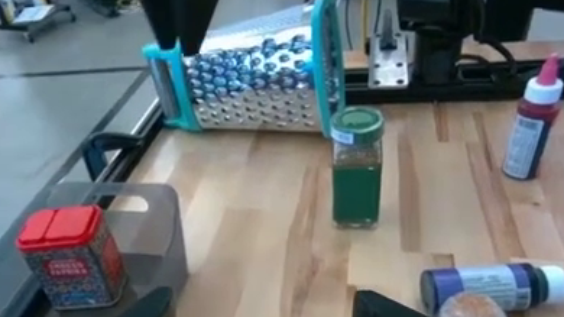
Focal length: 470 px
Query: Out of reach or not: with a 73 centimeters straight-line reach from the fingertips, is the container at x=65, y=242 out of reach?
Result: no
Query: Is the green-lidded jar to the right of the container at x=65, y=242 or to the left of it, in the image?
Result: right
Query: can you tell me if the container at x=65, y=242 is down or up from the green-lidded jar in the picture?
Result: down
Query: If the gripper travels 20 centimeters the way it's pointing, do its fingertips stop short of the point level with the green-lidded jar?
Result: yes
